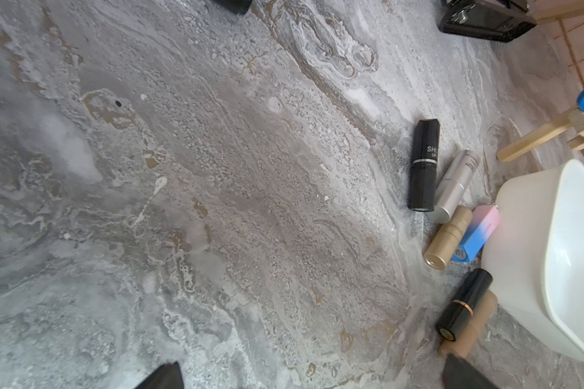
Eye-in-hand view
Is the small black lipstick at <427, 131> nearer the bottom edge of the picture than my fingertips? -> No.
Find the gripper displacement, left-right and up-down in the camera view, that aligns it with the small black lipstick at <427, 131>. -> Right 10.0 cm; up 4.0 cm.
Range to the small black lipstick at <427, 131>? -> 24.0 cm.
